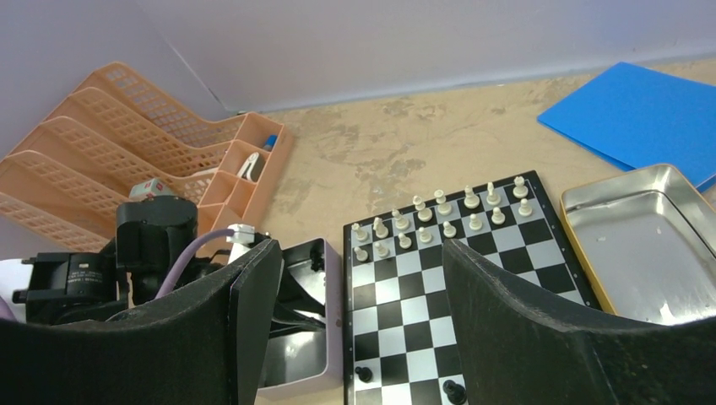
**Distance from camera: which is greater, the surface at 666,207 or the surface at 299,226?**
The surface at 299,226

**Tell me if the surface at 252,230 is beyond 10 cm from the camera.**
Yes

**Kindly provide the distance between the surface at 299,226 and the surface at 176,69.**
Around 57.2 cm

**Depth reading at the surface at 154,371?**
Around 6.0 cm

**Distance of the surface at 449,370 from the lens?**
Around 37.8 cm

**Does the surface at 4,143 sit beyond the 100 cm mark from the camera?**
No

